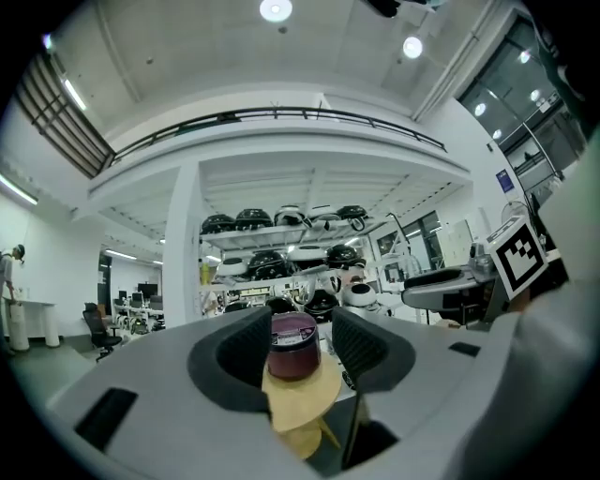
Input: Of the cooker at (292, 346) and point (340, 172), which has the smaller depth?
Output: The cooker at (292, 346).
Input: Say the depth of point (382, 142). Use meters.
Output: About 1.554 meters.
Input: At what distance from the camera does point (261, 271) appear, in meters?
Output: About 1.042 meters.
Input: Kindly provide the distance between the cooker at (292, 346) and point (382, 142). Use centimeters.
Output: About 233.2 centimeters.
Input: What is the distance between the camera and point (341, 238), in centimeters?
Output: About 185.8 centimeters.
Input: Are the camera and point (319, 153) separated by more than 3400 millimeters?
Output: No.
